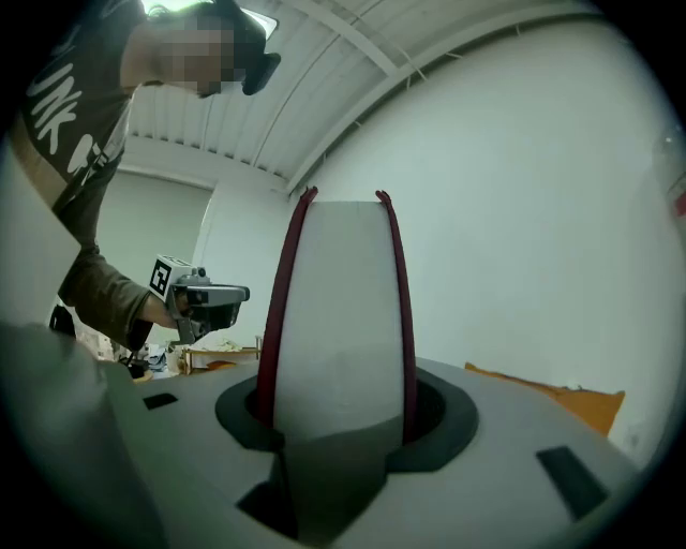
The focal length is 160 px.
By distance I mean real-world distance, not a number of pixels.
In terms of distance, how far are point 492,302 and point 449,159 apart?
72.7cm

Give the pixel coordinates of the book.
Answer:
(339, 300)

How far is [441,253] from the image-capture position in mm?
666

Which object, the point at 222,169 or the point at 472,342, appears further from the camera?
the point at 222,169

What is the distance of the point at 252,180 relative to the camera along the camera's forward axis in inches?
72.24

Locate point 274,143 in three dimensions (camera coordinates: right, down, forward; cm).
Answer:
(-82.2, -157.6, 154.6)

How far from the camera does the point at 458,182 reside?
61.6cm

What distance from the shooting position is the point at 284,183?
7.044 ft

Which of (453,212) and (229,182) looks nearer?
(453,212)

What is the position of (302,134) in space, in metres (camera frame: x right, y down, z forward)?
(-0.462, -1.592, 1.478)

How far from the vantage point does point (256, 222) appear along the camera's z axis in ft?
6.010

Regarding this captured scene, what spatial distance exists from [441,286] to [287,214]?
2096 millimetres

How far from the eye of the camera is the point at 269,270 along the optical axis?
184.3 cm

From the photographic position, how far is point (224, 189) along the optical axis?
160.0 cm

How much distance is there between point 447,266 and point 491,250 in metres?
0.192

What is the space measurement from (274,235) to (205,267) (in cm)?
90.6

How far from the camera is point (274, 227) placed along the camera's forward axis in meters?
1.970

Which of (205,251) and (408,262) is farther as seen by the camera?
(205,251)
